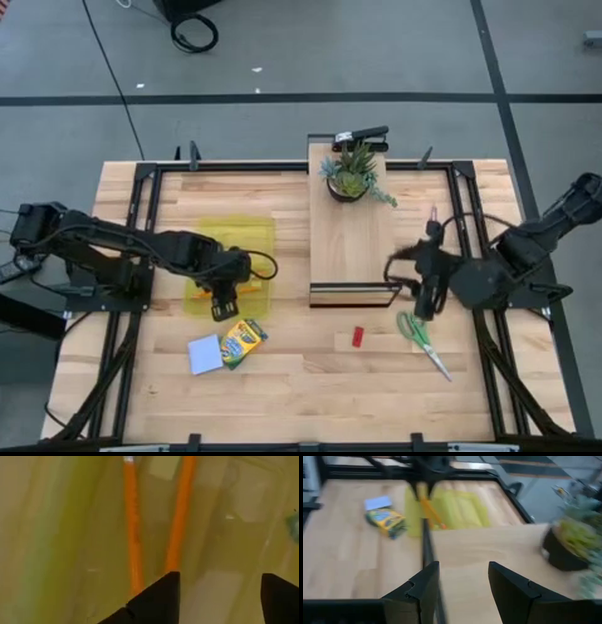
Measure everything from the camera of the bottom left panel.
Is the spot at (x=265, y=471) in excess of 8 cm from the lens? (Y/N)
Y

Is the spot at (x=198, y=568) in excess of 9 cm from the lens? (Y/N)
Y

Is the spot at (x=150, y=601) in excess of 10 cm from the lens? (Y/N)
N

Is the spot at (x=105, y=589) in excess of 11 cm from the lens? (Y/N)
Y

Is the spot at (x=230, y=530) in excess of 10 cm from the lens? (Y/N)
Y

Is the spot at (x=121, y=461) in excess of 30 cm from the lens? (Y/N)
N

